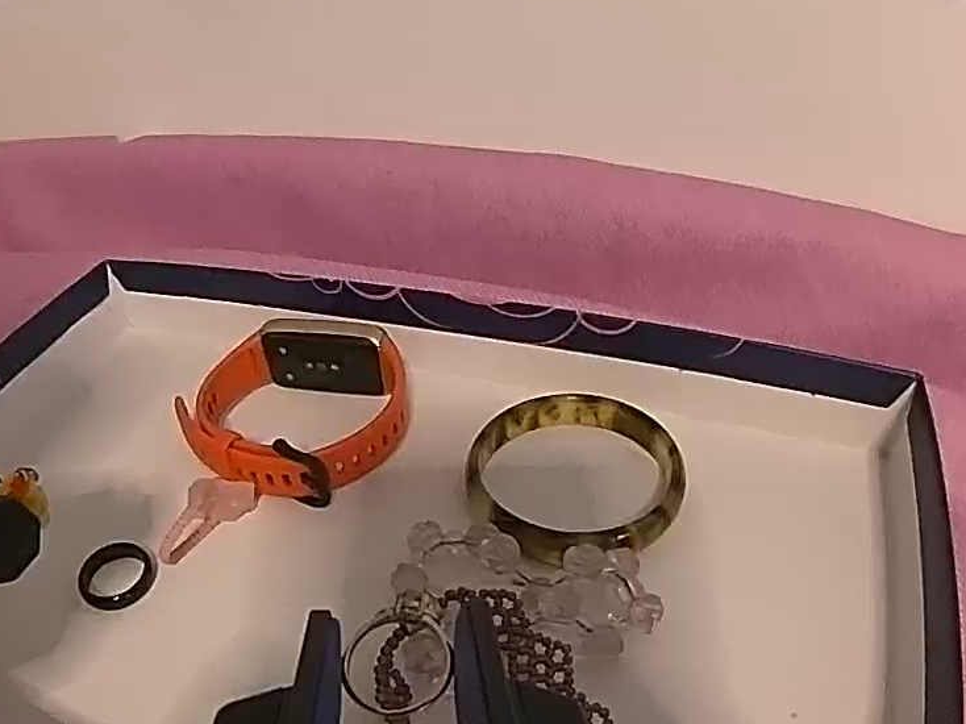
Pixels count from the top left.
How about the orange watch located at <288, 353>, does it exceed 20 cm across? No.
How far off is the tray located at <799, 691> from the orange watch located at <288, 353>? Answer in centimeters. Just about 18.4 cm.
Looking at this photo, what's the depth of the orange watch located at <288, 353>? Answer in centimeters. About 26.4 cm.
